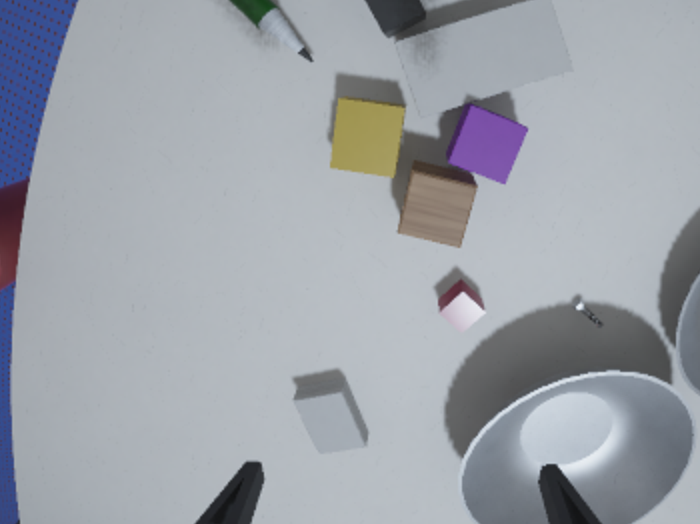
With respect to the gripper tips, the lateral displacement of the block at (367, 137) is 2.4 cm to the left.
Ignoring sideways offset, the block at (461, 307) is ahead of the fingertips along the tool axis by 20.1 cm.
Measured sideways from the fingers, the position of the block at (483, 55) is 4.4 cm to the right.
Distance from the claw tips to the cube at (437, 205) is estimated at 18.7 cm.
